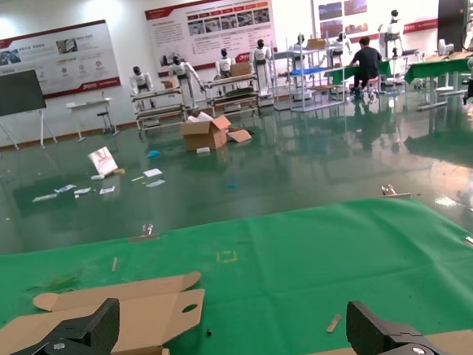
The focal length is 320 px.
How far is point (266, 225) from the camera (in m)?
0.724
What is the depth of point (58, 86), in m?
6.229
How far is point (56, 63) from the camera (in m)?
6.095
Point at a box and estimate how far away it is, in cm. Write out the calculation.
Position in the image: (200, 134)
Endpoints: (184, 139), (225, 131)
Size in pixels = sqrt((225 - 184)^2 + (139 - 131)^2) = 42 px
Actual size ≈ 59.0 cm
Distance from the camera = focal length * actual size / size in pixels = 320 * 59.0 / 42 = 449.5 cm
